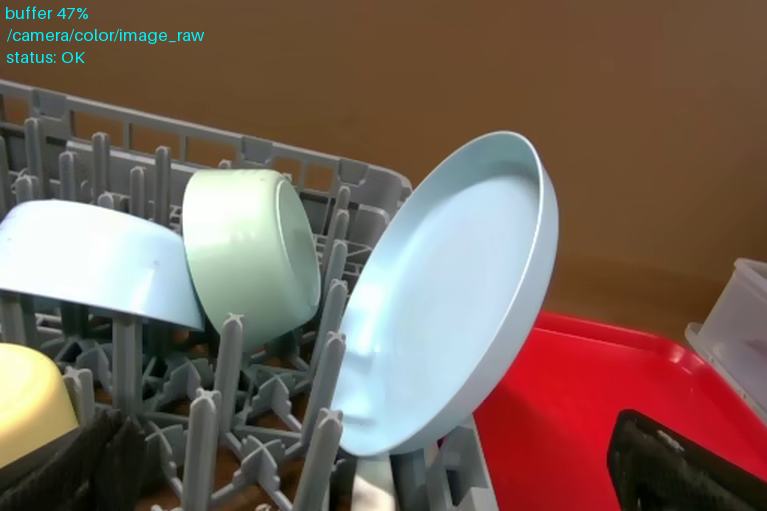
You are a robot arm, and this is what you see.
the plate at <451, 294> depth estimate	0.282 m
